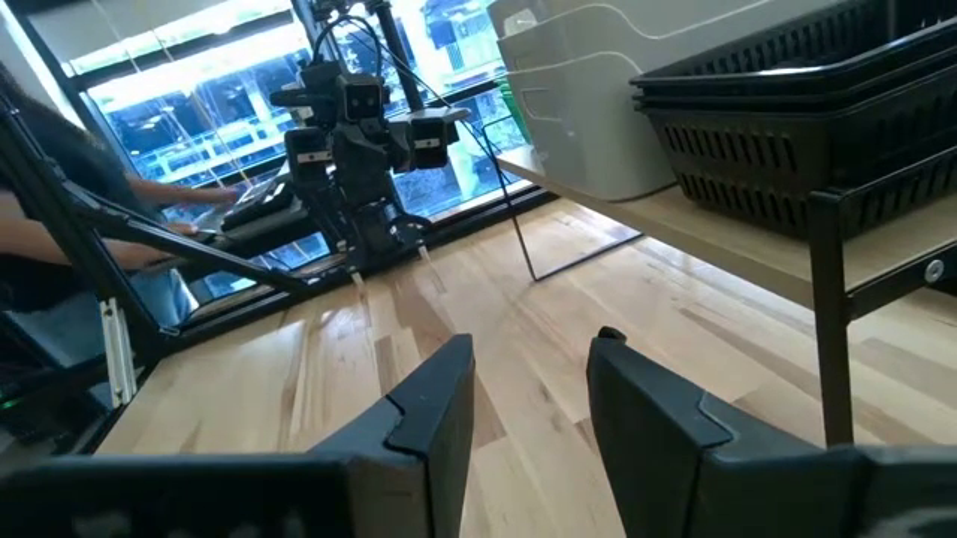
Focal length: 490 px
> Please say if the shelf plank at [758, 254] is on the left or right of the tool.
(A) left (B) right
B
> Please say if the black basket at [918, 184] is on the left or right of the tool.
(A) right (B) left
A
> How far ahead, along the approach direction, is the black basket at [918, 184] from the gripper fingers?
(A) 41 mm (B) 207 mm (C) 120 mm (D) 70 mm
D
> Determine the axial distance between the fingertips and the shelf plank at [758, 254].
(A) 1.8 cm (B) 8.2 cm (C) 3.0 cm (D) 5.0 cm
B
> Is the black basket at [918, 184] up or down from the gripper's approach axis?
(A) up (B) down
A
